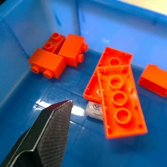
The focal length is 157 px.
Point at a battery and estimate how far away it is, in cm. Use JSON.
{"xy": [95, 110], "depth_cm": 14.4}
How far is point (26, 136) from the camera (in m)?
0.064
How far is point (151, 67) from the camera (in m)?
0.160
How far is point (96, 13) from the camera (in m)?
0.149
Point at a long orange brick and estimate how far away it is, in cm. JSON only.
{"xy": [120, 101], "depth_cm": 13.2}
